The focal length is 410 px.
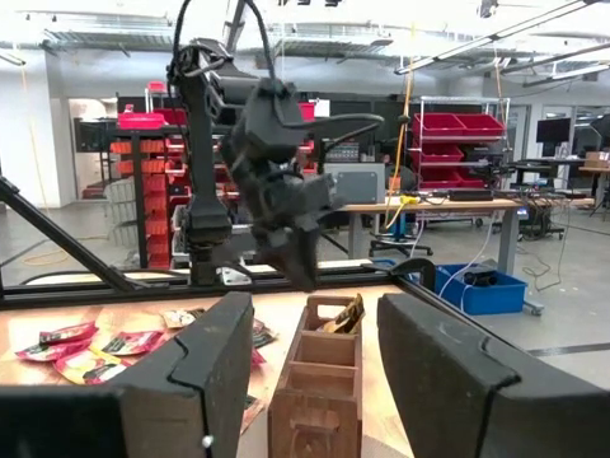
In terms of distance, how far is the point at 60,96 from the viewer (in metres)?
4.660

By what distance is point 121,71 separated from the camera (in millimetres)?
4800

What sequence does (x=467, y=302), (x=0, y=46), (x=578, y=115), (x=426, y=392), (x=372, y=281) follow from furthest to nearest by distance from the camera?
1. (x=578, y=115)
2. (x=0, y=46)
3. (x=467, y=302)
4. (x=372, y=281)
5. (x=426, y=392)

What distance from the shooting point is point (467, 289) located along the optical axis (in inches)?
116.60

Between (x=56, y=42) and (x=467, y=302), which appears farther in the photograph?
(x=56, y=42)

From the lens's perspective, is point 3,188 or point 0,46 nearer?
point 3,188

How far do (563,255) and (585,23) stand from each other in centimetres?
258.2

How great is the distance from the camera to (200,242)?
2.298 feet

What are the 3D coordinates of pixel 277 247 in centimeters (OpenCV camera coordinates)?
(-3.1, 2.0, 45.2)

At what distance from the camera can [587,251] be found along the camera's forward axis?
14.932 feet

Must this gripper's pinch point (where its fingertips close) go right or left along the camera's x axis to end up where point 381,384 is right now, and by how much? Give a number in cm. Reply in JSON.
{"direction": "right", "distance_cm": 8.7}

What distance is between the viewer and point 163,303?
0.706 meters

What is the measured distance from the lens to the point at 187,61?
24.35 inches

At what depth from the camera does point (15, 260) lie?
11.085ft

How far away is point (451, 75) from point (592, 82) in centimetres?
181.3

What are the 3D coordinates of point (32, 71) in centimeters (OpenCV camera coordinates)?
(-311.0, -179.2, 443.6)

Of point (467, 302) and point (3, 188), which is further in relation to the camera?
point (467, 302)

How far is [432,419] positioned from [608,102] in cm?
688.0

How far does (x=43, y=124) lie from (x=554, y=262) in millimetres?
5703

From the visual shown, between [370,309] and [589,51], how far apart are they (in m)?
5.872

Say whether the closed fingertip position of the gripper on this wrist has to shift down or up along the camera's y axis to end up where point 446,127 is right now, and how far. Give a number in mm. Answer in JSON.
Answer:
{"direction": "up", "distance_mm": 1125}

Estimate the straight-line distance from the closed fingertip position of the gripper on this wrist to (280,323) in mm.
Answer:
547

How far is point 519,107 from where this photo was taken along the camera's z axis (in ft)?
18.049

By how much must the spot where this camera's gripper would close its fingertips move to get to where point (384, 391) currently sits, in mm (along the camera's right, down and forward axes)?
(88, 166, 367)

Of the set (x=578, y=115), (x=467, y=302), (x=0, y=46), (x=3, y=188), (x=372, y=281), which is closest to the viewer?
(x=3, y=188)

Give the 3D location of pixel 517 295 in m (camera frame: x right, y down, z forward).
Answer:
(1.488, 0.470, 2.993)

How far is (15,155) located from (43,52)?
4.008ft
